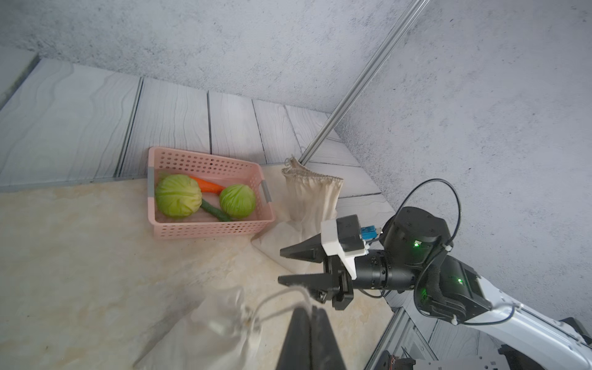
Operator: Using depth, how far is the point at (451, 76) from the point at (250, 164), in inches?
Robot: Approximately 26.2 inches.
Operator: Give me the range from the camera to the point at (221, 125). Measure in inches.
Robot: Approximately 22.7 inches.
Operator: What is the distance between the camera and the pink basket located at (207, 228), in inches?
Robot: Approximately 19.3 inches.
Operator: i need the depth for the point at (199, 148)
Measure in inches.
Robot: Approximately 22.7 inches.
